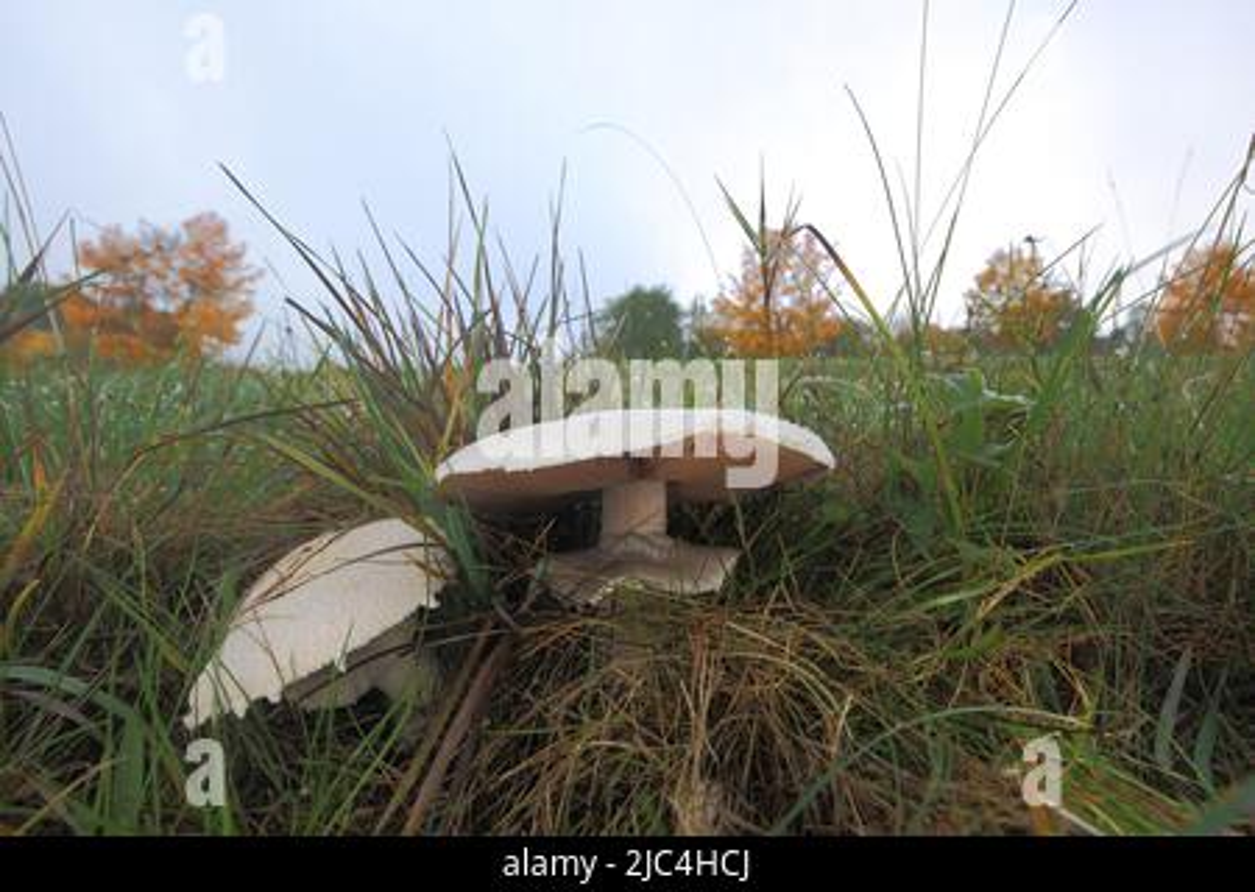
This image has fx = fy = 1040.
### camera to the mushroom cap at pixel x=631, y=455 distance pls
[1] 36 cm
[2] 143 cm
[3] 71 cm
[1] 36 cm

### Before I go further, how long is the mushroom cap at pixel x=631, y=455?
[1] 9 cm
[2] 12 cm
[2] 12 cm

